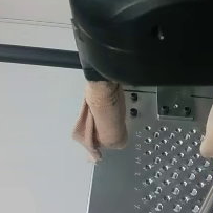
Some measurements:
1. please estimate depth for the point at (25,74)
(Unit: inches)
60.1 in, roughly.
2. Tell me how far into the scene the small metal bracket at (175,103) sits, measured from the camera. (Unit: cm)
Depth: 43.8 cm.
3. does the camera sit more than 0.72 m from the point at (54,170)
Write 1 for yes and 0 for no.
1
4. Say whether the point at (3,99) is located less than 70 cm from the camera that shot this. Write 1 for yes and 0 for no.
0
